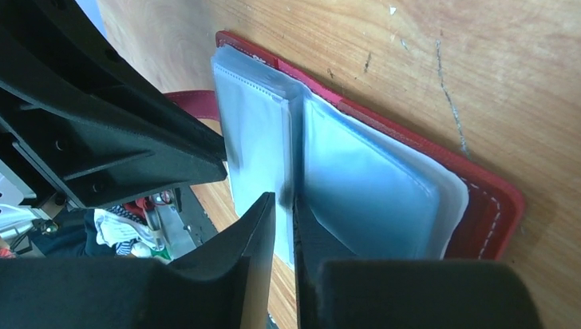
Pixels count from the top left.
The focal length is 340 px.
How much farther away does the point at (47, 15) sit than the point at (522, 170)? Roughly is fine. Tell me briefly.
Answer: Just about 8cm.
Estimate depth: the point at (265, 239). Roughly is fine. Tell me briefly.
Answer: The point at (265, 239) sits about 11cm away.
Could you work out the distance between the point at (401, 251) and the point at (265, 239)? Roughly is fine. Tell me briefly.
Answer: Around 4cm.
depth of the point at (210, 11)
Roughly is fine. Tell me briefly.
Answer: About 19cm from the camera.
